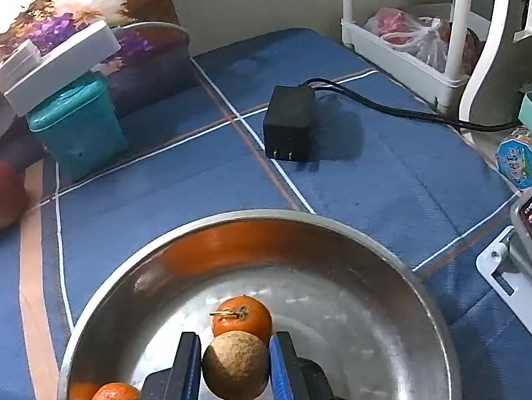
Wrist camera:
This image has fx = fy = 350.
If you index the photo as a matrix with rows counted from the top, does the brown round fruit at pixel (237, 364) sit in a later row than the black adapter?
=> yes
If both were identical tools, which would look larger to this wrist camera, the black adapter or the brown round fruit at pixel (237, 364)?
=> the brown round fruit
